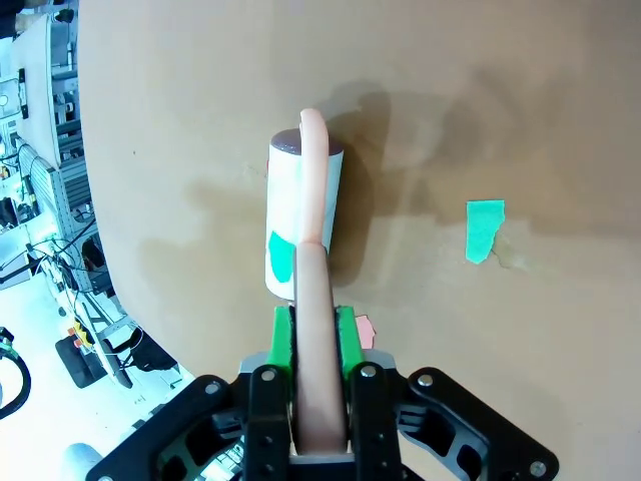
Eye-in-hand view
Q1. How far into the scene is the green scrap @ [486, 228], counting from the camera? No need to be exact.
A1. 177 millimeters

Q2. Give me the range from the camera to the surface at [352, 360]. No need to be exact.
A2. 121 millimeters

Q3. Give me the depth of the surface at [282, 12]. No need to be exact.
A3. 196 millimeters

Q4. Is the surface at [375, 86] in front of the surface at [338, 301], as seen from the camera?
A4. yes

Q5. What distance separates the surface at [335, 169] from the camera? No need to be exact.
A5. 196 millimeters

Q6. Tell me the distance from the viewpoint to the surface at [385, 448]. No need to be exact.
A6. 82 millimeters

